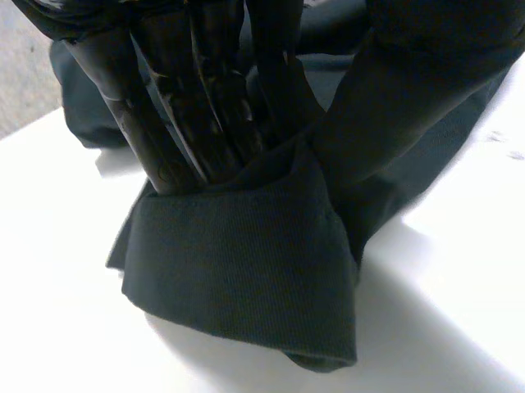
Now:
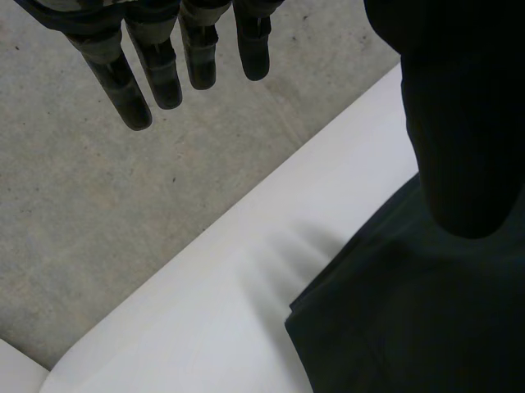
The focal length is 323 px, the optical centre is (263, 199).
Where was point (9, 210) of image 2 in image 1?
out of view
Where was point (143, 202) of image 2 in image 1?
out of view
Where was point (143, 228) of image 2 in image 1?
out of view
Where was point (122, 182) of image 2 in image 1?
out of view
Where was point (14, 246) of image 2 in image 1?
out of view
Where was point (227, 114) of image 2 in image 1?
out of view
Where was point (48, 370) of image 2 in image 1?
out of view
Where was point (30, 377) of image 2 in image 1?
out of view
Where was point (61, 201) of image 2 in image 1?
out of view
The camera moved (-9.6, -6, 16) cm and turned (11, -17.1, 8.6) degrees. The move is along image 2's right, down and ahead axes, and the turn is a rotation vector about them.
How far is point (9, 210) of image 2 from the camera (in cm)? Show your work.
Match in image 1: out of view, so can't triangulate
Depth by eye ≈ 47.4 cm
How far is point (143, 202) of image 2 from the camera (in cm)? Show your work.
Match in image 1: out of view, so can't triangulate
Depth by eye ≈ 52.5 cm
